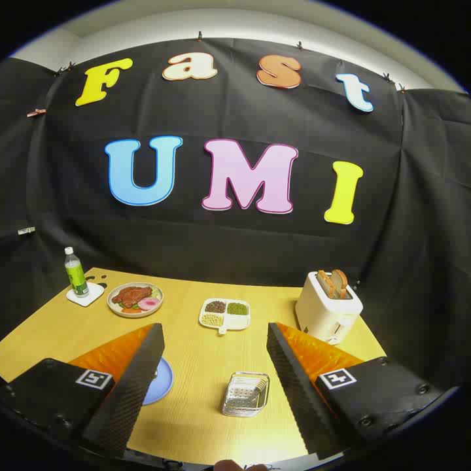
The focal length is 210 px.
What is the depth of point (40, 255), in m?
0.846
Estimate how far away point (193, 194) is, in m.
0.792
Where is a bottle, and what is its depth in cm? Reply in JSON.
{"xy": [73, 263], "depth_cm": 62.8}
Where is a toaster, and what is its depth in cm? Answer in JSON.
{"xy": [326, 316], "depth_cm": 45.0}
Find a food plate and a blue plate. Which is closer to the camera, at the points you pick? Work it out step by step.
Food plate: at (233, 321), depth ≈ 60.7 cm
Blue plate: at (160, 384), depth ≈ 36.4 cm
Comparison: 36.4 < 60.7
Closer: blue plate
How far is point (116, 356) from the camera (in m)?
0.091
